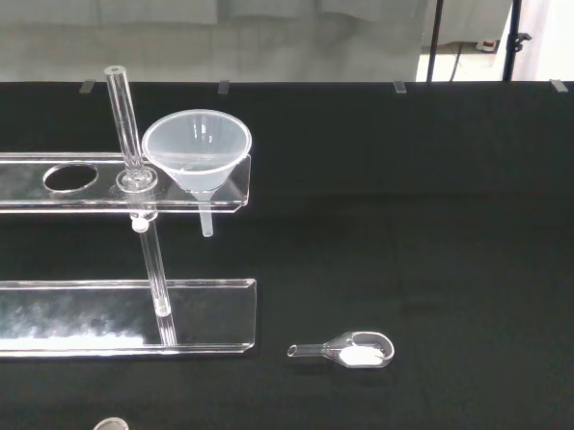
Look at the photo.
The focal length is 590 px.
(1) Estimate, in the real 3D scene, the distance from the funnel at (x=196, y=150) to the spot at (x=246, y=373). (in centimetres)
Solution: 22.6 centimetres
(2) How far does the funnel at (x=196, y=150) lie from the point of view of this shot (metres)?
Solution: 0.526 metres
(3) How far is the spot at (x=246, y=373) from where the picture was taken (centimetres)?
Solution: 58.5 centimetres
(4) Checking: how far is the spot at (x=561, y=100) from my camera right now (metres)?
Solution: 1.009 metres
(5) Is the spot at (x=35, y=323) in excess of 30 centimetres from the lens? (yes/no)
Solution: yes
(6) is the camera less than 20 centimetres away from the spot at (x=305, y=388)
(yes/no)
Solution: no
